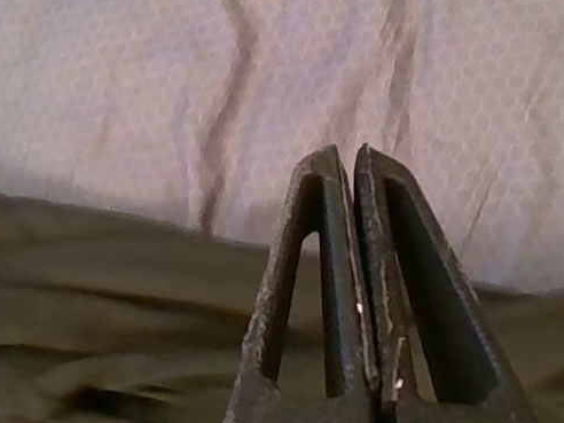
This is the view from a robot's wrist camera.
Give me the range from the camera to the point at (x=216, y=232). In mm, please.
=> approximately 348mm
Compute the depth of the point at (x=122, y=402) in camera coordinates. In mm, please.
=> approximately 336mm
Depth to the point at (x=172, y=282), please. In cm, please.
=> approximately 32.0cm
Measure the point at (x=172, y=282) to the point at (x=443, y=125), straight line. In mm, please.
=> approximately 135mm
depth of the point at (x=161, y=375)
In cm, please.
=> approximately 31.8cm
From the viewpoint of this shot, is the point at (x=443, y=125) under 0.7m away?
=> yes
